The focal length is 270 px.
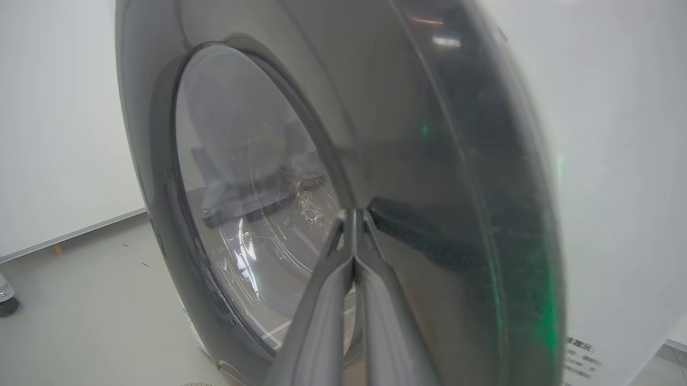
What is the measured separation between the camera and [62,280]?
26.34 inches

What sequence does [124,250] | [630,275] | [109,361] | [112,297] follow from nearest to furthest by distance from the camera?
[630,275], [109,361], [112,297], [124,250]

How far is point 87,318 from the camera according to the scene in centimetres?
58.5

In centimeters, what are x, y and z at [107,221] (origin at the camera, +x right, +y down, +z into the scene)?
(-78.7, 9.9, 85.6)

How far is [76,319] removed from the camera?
0.579m

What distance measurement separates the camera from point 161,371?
1.669 ft

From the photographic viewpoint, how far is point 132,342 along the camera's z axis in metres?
0.554

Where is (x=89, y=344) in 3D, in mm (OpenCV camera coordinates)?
(-541, 327, 533)

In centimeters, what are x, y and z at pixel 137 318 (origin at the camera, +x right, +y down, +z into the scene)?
(-48.7, 30.1, 60.7)

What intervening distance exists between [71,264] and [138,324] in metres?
0.342

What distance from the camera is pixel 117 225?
908 mm

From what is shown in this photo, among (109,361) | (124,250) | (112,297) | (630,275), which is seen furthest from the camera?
(124,250)

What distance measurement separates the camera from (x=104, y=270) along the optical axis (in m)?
0.721

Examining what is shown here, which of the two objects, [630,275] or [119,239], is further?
[119,239]

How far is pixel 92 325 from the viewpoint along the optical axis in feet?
1.879

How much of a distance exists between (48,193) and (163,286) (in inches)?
17.72

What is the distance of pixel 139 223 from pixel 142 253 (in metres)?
0.192

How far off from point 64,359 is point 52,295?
224mm

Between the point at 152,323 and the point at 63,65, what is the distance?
30.09 inches

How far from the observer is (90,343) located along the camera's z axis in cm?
53.6

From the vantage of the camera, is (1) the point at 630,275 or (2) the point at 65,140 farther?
(2) the point at 65,140

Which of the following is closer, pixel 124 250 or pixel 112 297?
pixel 112 297

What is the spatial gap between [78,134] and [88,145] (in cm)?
3.9
